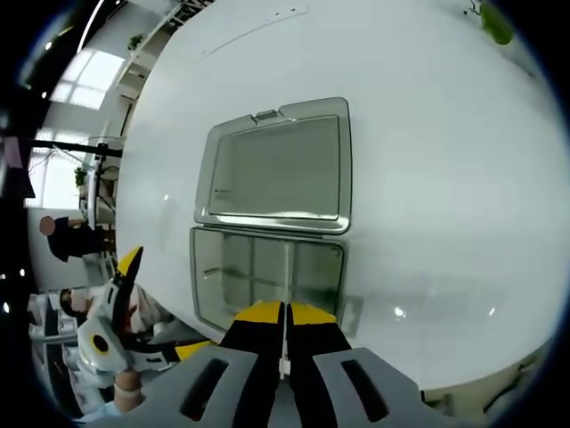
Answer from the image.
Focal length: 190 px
* **the surface at (419,203) depth estimate (cm):** 13
* **the surface at (211,236) distance from lens (cm):** 21
* **the surface at (289,156) distance to camera (cm):** 16
* **closer to viewer the surface at (322,151) vs the surface at (302,243):** surface at (322,151)
* **distance from camera to the surface at (272,242) (cm):** 19
